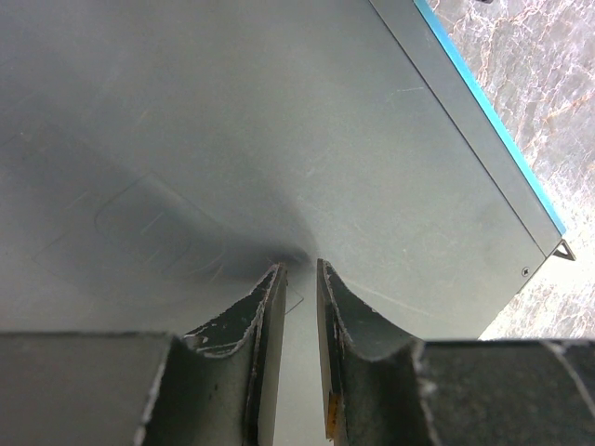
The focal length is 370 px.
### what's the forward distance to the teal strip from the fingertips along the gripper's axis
roughly 3.7 inches

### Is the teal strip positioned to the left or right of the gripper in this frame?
right

